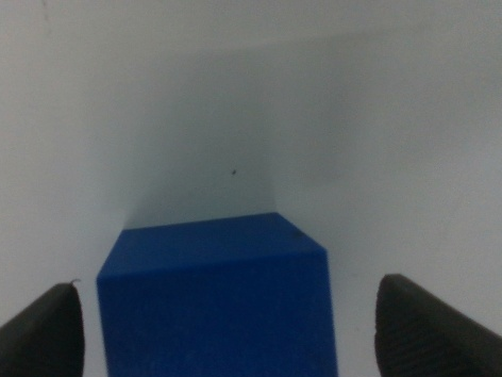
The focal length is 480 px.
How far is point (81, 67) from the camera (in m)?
0.15
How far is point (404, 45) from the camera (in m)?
0.16
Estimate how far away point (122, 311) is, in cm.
11.6
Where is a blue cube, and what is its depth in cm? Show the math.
Location: (214, 291)
Edges: (101, 317), (330, 295)
Span in pixels = √((330 − 101)² + (317 − 295)²) = 230 px
Real span ≈ 5.7 cm
Depth = focal length × real span / span in pixels = 480 × 5.7 / 230 = 11.9 cm
